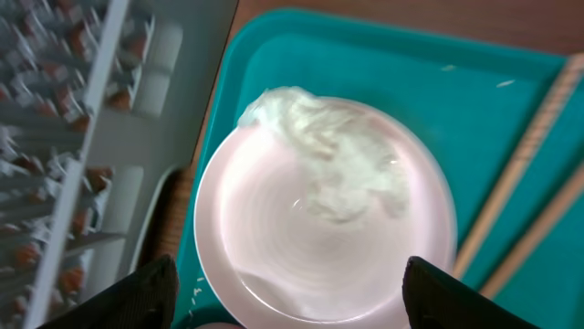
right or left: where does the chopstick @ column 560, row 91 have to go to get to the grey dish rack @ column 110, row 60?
left

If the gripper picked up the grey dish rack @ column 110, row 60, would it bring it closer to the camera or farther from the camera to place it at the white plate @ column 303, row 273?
farther

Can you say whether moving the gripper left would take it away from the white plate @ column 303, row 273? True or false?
True.

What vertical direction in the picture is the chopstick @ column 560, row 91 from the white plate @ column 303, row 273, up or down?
up

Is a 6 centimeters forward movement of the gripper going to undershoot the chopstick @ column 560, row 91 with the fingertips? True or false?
True.

